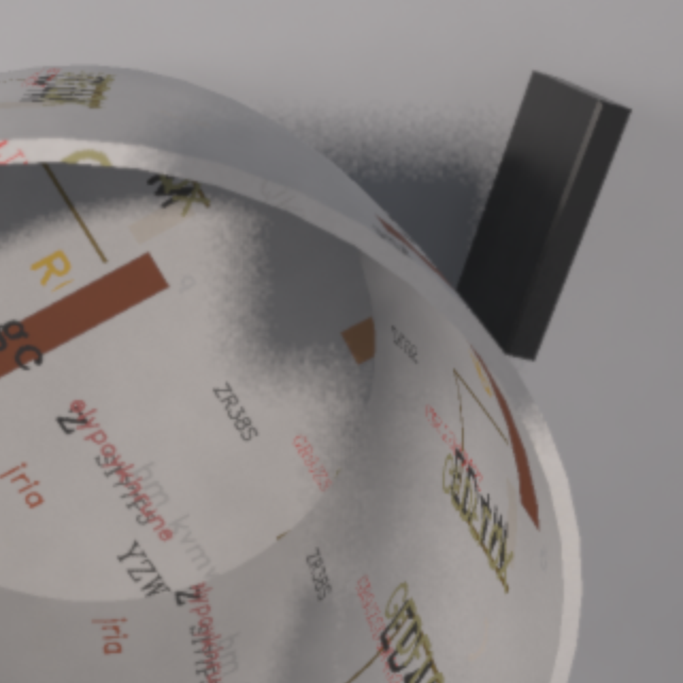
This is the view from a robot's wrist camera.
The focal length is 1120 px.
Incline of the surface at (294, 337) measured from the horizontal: 0 degrees
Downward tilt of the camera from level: 67 degrees
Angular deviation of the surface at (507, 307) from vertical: 0 degrees
